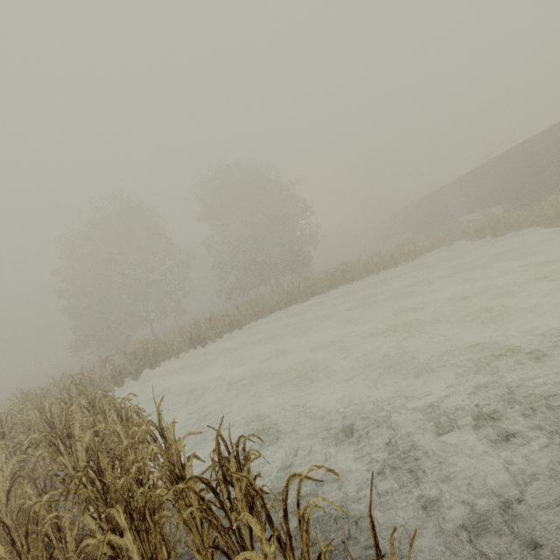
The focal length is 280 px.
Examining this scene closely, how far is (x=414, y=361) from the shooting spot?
6.87 meters

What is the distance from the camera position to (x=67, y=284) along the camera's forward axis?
3203 centimetres

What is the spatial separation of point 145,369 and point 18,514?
1418cm

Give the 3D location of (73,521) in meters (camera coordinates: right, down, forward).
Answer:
(-3.49, 4.07, 4.73)

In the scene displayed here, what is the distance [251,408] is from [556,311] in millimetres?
8002

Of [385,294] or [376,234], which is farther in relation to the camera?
[376,234]

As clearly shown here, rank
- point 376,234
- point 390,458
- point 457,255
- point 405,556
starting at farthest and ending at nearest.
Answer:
point 376,234 > point 457,255 > point 390,458 > point 405,556

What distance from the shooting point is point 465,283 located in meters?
12.7

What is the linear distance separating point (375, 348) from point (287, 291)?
15.7 metres

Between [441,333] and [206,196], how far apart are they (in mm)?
31746

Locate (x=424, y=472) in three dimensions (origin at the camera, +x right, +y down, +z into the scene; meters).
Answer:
(1.87, 2.49, 3.62)

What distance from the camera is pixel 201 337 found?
18.4m

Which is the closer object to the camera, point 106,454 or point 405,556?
point 405,556

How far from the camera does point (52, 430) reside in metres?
7.20

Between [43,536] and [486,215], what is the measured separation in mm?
29715

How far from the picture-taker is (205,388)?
34.6ft

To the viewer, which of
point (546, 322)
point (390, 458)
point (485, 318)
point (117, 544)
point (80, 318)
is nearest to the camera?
point (117, 544)

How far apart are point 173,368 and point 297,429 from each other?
41.6 feet

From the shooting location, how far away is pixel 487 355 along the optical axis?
595cm

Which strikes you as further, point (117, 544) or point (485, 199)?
point (485, 199)

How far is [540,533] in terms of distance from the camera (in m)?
2.55

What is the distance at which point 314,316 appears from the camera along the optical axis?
17.7m
